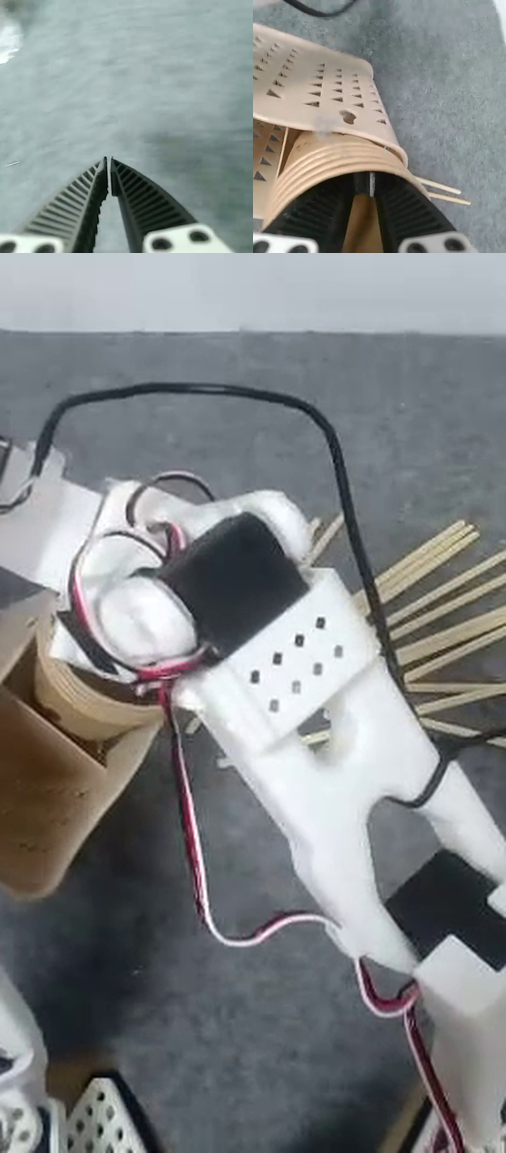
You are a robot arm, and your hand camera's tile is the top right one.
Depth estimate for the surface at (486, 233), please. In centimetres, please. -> 36.4 centimetres
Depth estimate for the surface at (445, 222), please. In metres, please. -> 0.087 metres
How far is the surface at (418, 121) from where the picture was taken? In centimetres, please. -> 35.2 centimetres
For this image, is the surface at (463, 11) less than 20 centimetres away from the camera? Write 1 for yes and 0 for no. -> 0
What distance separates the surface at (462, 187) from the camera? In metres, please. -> 0.361 metres
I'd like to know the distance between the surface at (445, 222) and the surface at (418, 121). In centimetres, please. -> 27.1 centimetres
